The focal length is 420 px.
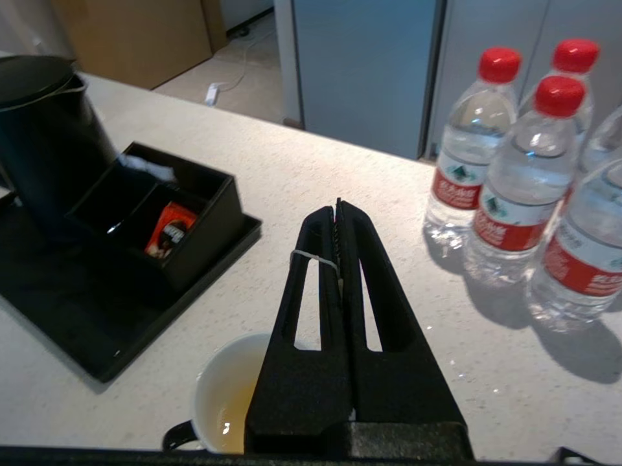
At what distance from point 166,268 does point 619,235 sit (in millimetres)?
376

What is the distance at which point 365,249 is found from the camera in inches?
4.38

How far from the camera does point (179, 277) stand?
1.371ft

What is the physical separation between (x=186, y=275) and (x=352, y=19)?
1345mm

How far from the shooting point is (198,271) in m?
0.441

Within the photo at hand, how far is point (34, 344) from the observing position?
0.419 meters

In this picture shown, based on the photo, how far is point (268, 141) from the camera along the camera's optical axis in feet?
2.134

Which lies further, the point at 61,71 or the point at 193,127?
the point at 193,127

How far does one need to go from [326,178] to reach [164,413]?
0.352 meters

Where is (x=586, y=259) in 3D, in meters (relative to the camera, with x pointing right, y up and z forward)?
(0.214, -0.020, 0.326)

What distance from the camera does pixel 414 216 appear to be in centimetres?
51.3

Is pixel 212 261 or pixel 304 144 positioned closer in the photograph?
pixel 212 261

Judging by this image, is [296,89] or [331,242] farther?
[296,89]

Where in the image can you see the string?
(312, 257)

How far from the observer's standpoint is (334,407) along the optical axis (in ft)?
0.228

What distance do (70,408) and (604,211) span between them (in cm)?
46.6

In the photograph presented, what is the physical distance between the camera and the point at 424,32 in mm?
1358

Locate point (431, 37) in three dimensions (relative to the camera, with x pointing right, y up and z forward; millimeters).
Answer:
(388, 633, 1354)
